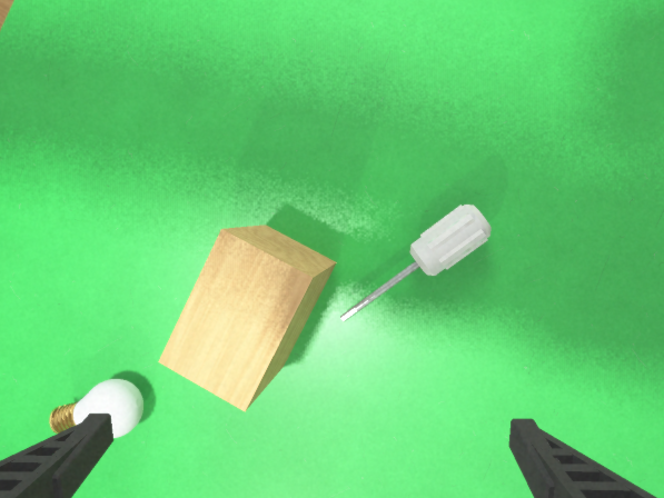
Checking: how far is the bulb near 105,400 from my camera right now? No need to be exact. Roughly 301 mm.
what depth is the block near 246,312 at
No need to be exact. Roughly 242 mm.
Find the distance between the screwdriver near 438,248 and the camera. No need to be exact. Roughly 274 mm.
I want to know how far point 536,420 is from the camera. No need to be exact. Roughly 294 mm.
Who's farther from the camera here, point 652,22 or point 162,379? Point 162,379.
